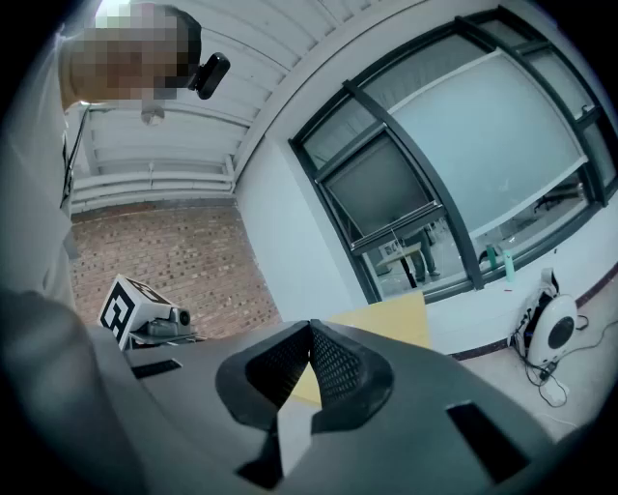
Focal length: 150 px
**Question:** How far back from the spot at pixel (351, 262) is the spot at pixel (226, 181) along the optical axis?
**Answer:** 0.41 metres

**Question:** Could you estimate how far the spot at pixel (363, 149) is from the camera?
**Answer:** 1.17 metres

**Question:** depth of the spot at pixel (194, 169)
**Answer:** 1.49 metres

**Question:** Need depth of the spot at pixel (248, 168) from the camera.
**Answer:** 1.75 metres

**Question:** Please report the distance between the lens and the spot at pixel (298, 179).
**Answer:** 1.32 metres

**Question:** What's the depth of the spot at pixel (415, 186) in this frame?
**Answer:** 1.06 metres

